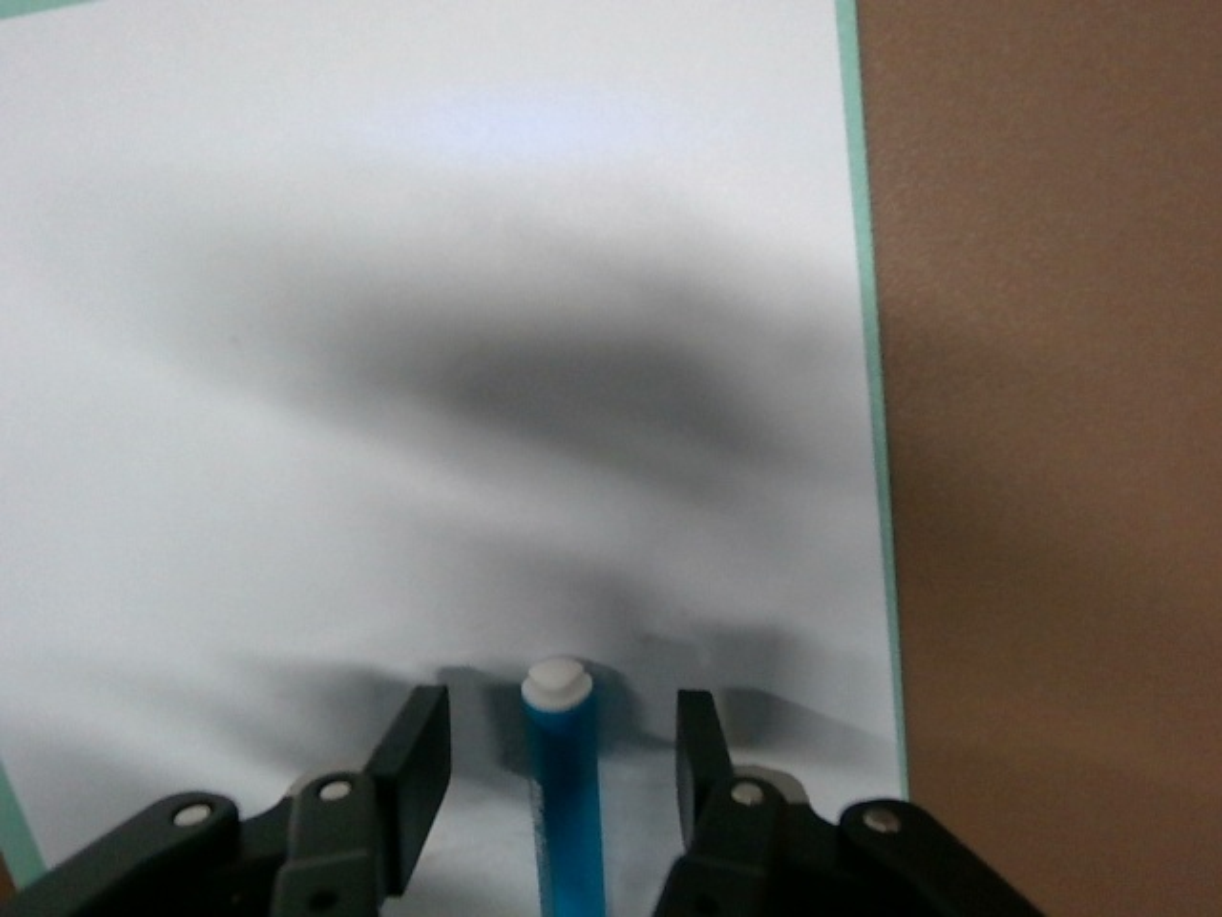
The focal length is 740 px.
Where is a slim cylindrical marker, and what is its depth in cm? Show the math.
Pixel: (558, 784)
Edge pixels: (538, 790), (599, 785)
Span in pixels = √((599 − 538)² + (790 − 785)²) = 61 px
True span ≈ 1.4 cm
Depth = focal length × true span / span in pixels = 740 × 1.4 / 61 = 17.0 cm
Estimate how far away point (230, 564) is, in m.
0.162
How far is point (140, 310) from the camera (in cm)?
15.0
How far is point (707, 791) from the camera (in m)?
0.119
